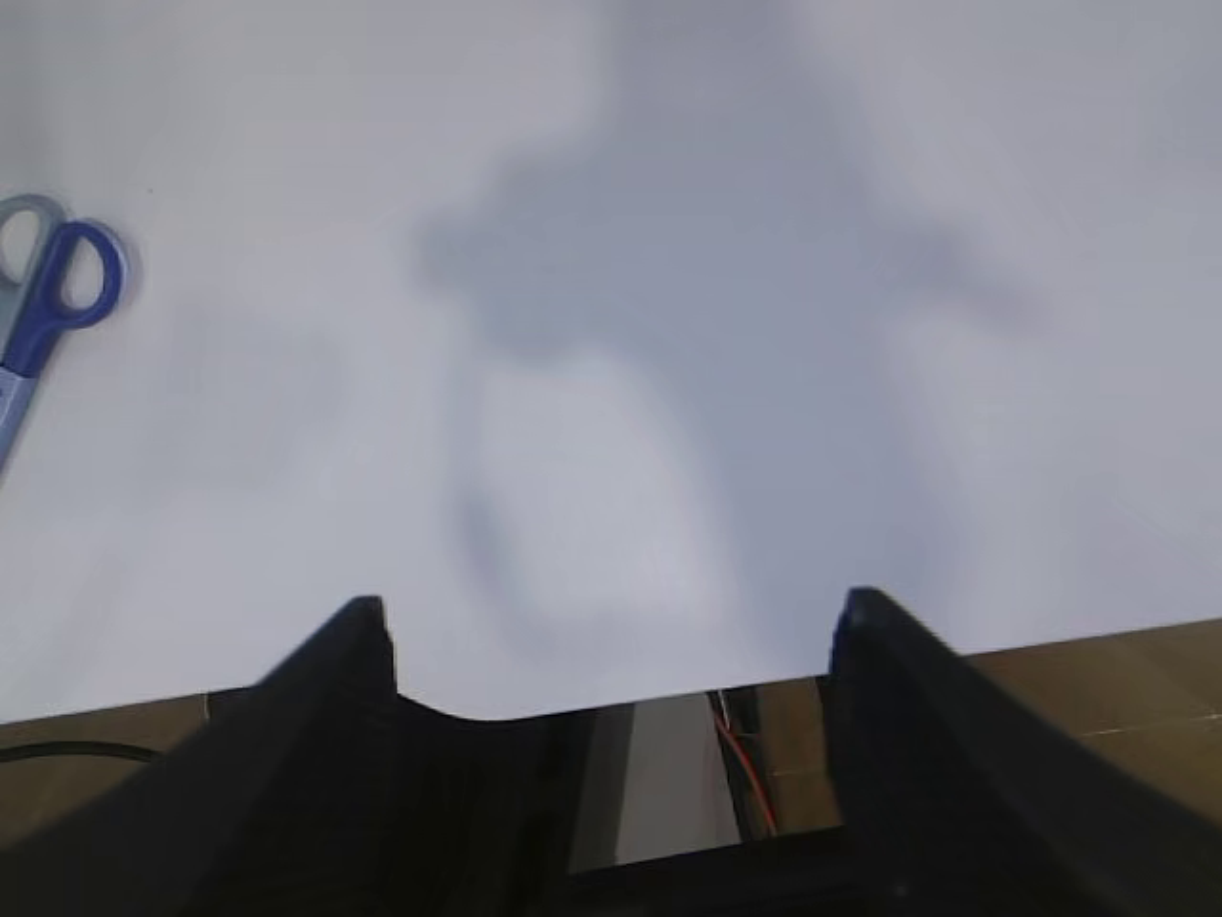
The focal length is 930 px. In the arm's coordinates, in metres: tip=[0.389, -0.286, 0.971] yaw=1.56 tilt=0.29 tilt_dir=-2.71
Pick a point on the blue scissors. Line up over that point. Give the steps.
Blue scissors: pixel (35, 314)
Where the gripper would land: (666, 406)
Offset right in the image ≈ -0.207 m
Offset up in the image ≈ 0.028 m
Image right, in the arm's axes = (cos(yaw), sin(yaw)) = (cos(1.56), sin(1.56)) = (0.011, 1.000)
Image up, in the arm's axes = (-sin(yaw), cos(yaw)) = (-1.000, 0.011)
Move = offset right × image right + offset up × image up = -0.207 × (0.011, 1.000) + 0.028 × (-1.000, 0.011) = (-0.030, -0.207) m
New position = tip + move = (0.389, -0.286) + (-0.030, -0.207) = (0.359, -0.493) m
Distance to move = √((-0.030)² + (-0.207)²) = 0.209 m
Lined up already (within 0.02 m)? 0.209 ≥ 0.02, so no
